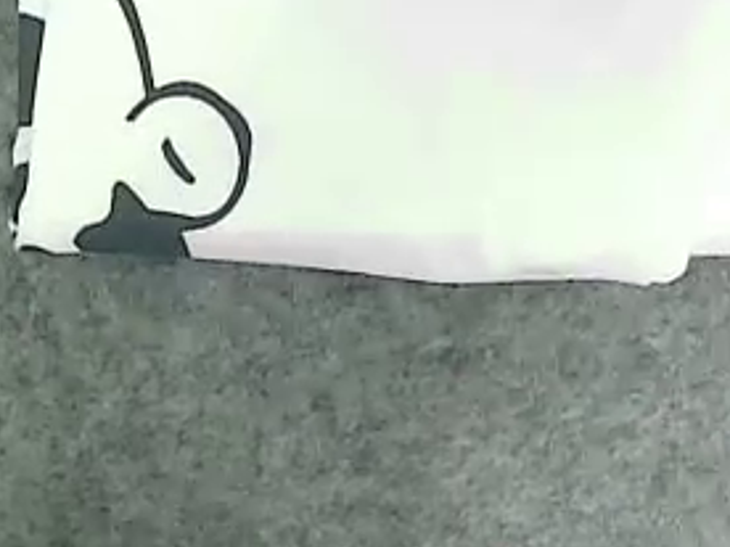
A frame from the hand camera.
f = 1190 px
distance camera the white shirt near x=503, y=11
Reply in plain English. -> Relative to the camera, the white shirt near x=503, y=11 sits at a depth of 0.238 meters.
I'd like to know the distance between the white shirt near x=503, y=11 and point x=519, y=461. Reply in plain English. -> The white shirt near x=503, y=11 and point x=519, y=461 sit about 0.097 meters from each other.
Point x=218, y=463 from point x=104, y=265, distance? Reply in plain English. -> As the crow flies, point x=218, y=463 to point x=104, y=265 is 0.049 meters.
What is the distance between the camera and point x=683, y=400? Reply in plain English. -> The z-distance from the camera to point x=683, y=400 is 0.273 meters.
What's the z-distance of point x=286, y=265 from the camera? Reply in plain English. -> The distance from the camera to point x=286, y=265 comes out to 0.254 meters.
